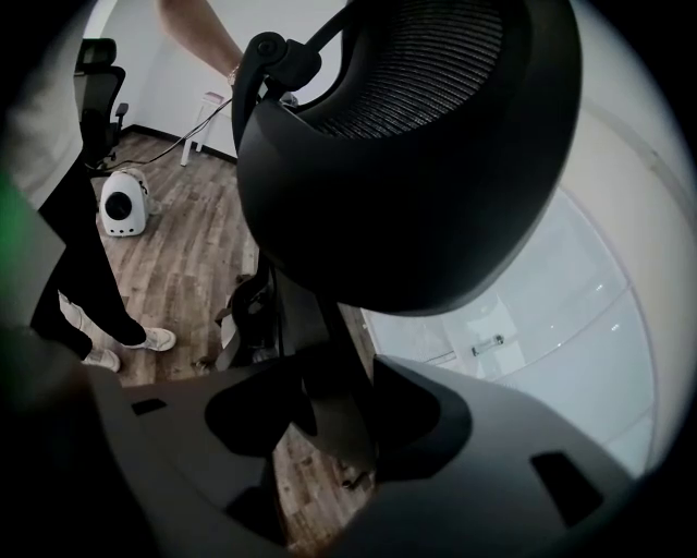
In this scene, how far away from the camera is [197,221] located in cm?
103.4

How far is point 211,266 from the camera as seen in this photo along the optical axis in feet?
3.206

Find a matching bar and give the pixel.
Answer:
(316, 348)

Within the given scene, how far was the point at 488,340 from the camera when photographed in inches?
38.63

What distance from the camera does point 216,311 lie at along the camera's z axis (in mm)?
862

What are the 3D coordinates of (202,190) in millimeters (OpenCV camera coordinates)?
(-1406, -863, 1197)

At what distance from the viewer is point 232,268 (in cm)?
109.3

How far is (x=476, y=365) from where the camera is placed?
99.4 cm

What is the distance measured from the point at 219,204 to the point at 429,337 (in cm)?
226.0

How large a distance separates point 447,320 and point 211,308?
5.411 feet

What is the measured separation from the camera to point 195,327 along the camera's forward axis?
2.379 feet

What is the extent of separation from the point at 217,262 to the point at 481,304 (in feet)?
6.729

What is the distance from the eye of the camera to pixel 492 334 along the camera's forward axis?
0.977 metres

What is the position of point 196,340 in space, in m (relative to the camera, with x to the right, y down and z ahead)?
(-0.828, 0.350, 0.698)

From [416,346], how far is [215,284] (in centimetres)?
162.7

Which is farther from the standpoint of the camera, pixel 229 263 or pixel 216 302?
pixel 229 263
